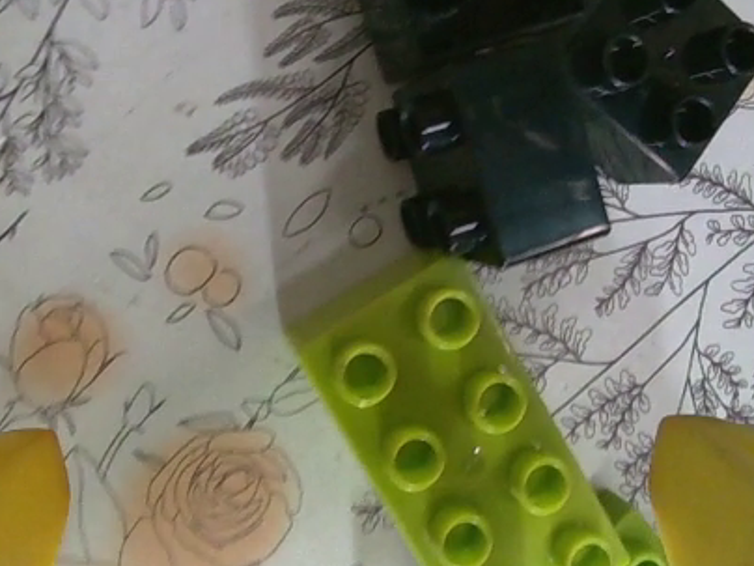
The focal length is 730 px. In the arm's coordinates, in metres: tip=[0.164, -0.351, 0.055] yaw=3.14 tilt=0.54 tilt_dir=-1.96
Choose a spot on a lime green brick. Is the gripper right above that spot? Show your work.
Lime green brick: at (469, 462)
Spot straight below the gripper: (329, 420)
Gap right in the picture ≈ 0.023 m
Gap up in the picture ≈ -0.009 m
Picture right, in the arm's axes = (cos(yaw), sin(yaw)) = (cos(3.14), sin(3.14)) = (-1.000, 0.002)
Picture up, in the arm's axes = (-sin(yaw), cos(yaw)) = (-0.002, -1.000)
Move = gap right × picture right + gap up × picture up = 0.023 × (-1.000, 0.002) + (-0.009) × (-0.002, -1.000) = (-0.023, 0.009) m
Goal = tip + move = (0.164, -0.351) + (-0.023, 0.009) = (0.141, -0.342) m
Distance to move = √((-0.023)² + 0.009²) = 0.025 m
Lined up (within 0.02 m)? 0.025 ≥ 0.02, so no
